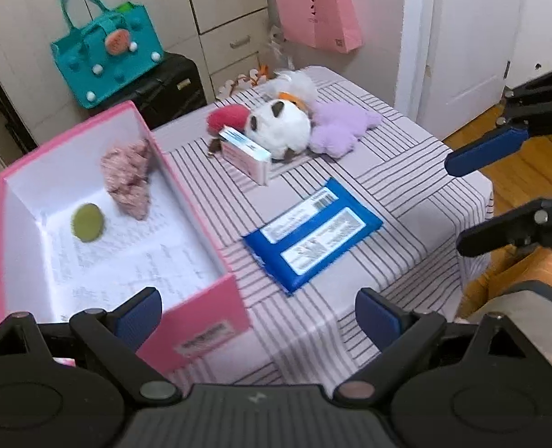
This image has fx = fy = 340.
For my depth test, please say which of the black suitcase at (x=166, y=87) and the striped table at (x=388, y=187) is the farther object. the black suitcase
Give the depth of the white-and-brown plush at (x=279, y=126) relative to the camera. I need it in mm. ~395 mm
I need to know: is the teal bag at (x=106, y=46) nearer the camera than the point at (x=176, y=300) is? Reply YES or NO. NO
